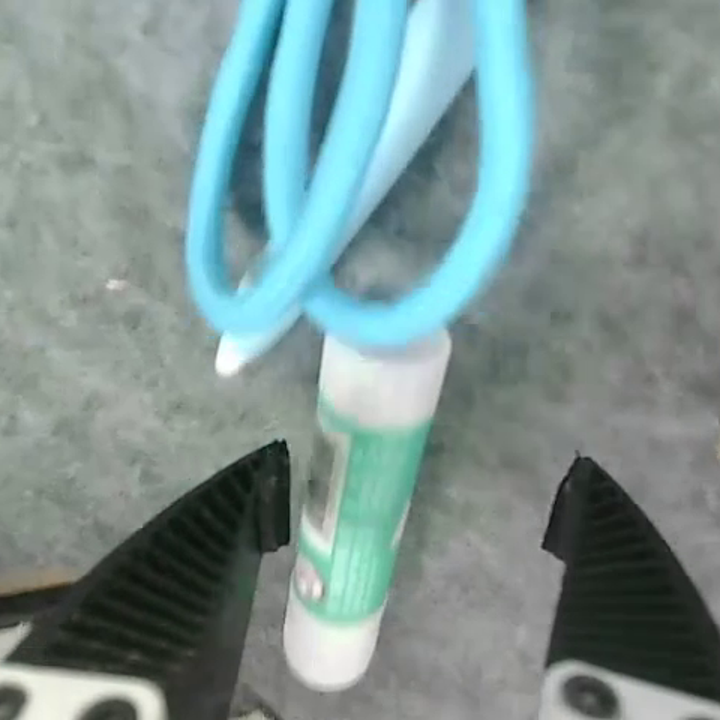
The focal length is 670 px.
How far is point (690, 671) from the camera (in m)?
0.078
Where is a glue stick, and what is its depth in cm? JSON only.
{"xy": [375, 393], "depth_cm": 10.7}
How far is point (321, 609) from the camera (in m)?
0.132
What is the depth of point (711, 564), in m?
0.141
